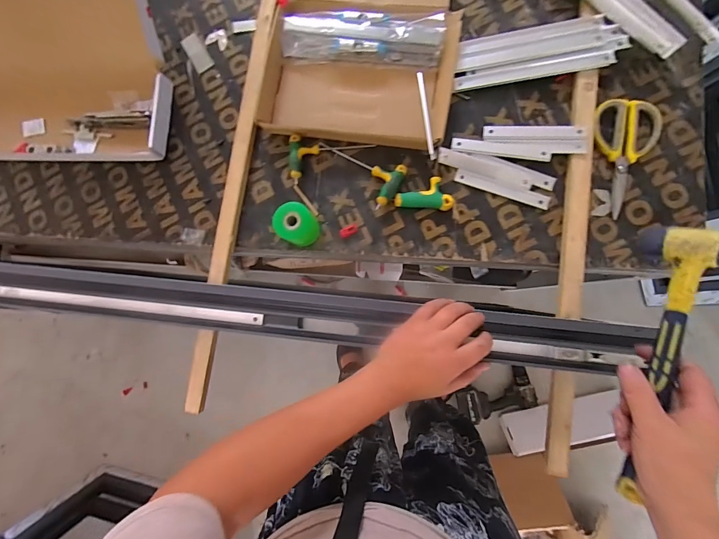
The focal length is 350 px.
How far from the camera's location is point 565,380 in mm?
471

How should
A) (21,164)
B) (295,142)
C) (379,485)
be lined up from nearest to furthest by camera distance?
1. (379,485)
2. (295,142)
3. (21,164)

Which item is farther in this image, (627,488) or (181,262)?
(181,262)

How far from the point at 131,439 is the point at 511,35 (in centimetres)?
183.4

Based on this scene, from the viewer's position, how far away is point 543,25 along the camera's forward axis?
525mm

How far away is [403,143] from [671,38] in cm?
39.2

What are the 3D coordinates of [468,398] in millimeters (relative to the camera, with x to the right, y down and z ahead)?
(383, 454, 1220)

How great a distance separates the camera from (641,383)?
1.046 ft

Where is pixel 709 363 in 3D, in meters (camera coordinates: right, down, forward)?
(1.282, 0.345, 1.274)

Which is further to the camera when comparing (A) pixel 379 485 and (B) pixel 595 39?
(B) pixel 595 39

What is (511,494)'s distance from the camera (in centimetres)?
116.3

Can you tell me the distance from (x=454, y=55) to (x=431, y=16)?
75 millimetres

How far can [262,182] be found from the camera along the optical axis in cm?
55.1

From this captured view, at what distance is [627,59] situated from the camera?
520 mm

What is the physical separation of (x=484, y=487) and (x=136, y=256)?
146.0cm

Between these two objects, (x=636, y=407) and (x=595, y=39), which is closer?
(x=636, y=407)

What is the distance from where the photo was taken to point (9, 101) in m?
0.681

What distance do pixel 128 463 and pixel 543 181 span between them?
1814 mm

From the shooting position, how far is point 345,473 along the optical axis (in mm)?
441

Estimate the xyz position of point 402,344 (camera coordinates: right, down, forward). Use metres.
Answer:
(0.050, 0.087, 0.406)

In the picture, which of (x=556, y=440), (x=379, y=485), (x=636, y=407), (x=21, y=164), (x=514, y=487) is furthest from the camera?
(x=514, y=487)

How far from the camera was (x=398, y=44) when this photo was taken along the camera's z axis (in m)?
0.529

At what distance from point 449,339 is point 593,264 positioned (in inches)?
10.79
